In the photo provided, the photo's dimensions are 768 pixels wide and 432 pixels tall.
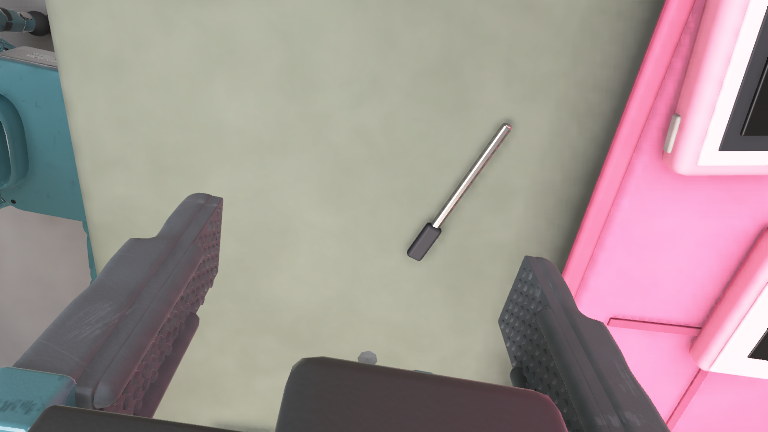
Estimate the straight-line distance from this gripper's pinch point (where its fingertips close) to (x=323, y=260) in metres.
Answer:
0.263

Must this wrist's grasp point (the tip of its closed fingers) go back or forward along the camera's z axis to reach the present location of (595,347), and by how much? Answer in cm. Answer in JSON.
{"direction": "back", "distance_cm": 3.9}

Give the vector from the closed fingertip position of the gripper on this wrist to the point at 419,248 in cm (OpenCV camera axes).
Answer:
(3.3, 1.1, 24.1)

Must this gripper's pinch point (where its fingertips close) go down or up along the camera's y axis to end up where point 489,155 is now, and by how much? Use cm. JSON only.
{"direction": "up", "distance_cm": 6.0}

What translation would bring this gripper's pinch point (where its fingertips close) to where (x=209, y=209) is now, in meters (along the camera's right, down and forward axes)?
(-0.045, -0.017, -0.019)

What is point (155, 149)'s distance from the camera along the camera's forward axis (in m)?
0.368

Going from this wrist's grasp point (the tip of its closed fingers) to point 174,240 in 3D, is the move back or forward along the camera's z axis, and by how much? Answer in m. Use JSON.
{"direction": "back", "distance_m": 0.037}

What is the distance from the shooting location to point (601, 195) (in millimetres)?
338

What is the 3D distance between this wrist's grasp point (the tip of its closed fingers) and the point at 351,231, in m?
0.244

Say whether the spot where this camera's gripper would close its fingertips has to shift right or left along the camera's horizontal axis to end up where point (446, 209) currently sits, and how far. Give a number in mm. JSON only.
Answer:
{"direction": "right", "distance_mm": 53}

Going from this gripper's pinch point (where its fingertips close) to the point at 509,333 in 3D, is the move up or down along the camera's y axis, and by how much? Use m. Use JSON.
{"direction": "down", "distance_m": 0.022}

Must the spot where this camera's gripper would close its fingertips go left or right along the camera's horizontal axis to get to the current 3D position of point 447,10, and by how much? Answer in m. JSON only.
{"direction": "right", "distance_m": 0.046}

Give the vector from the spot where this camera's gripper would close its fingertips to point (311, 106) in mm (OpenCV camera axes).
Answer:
(-48, -94, 193)

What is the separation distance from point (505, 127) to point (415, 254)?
0.124 metres

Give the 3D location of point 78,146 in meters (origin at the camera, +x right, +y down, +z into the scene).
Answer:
(-0.231, -0.053, 0.369)

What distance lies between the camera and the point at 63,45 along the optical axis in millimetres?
333

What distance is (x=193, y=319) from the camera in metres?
0.131

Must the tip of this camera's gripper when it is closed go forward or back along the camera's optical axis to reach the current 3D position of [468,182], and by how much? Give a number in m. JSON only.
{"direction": "forward", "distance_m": 0.214}
